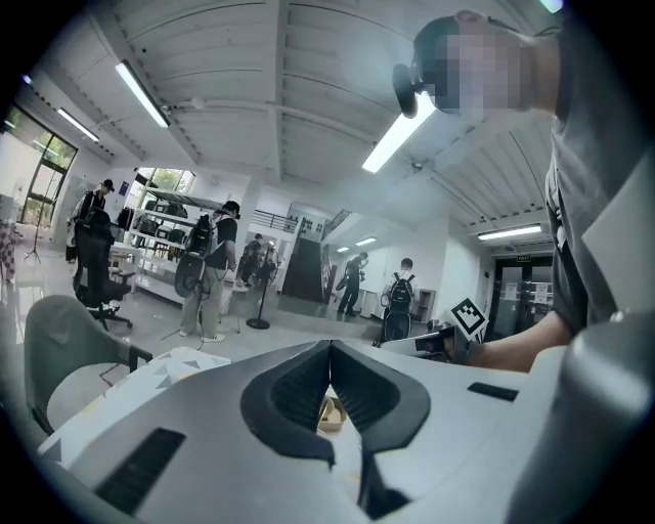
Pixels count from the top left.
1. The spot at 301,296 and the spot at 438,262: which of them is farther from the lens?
the spot at 301,296
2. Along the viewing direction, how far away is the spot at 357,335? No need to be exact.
11 ft
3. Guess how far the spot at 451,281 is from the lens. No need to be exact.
8 ft
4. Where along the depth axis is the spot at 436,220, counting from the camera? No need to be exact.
9 ft
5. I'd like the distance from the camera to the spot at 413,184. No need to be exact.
7 ft
